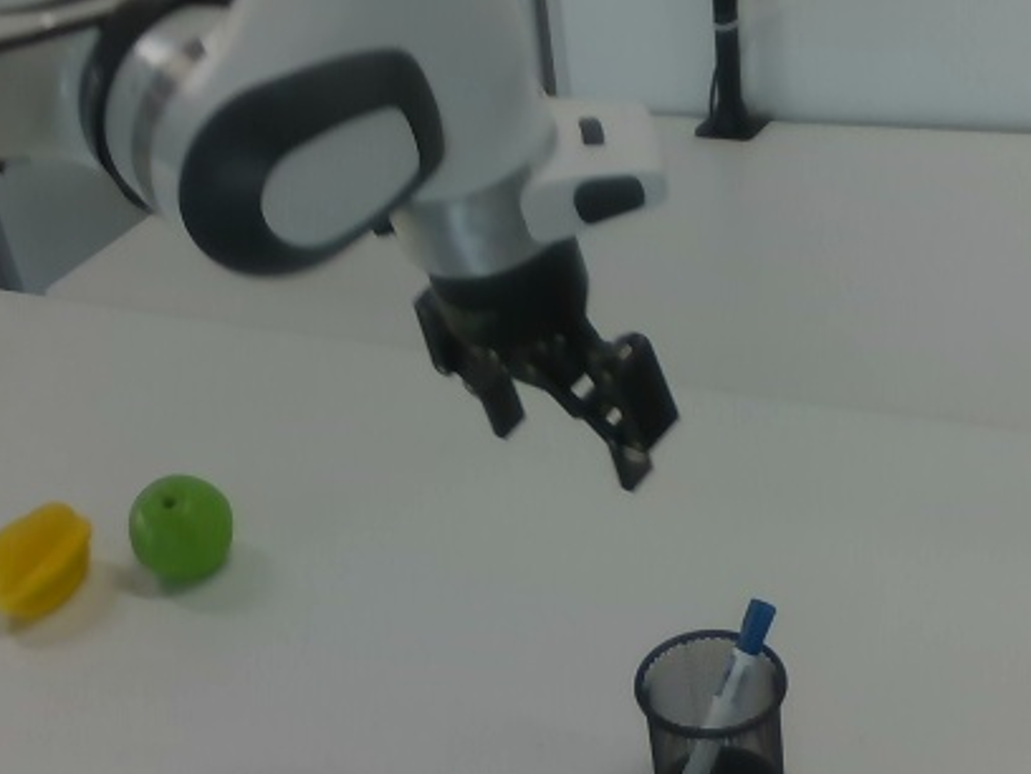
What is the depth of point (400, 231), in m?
0.699
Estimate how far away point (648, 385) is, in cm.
75.2
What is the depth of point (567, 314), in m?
0.739
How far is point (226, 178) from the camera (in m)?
0.586
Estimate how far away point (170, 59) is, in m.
0.609
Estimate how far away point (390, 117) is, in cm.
60.2
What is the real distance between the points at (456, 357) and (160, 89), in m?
0.279
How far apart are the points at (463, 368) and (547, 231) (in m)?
0.167
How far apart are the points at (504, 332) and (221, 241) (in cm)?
17.1
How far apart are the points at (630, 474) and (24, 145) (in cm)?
34.1
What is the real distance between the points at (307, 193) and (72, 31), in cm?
14.0
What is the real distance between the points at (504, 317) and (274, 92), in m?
0.181
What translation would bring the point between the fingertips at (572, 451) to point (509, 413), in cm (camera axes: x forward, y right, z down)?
1.7, -3.5, -2.1
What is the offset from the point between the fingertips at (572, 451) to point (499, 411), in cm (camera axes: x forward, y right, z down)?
0.9, -4.1, -2.3
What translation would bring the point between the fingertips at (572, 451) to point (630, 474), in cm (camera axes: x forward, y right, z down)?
-4.1, 2.9, 1.2
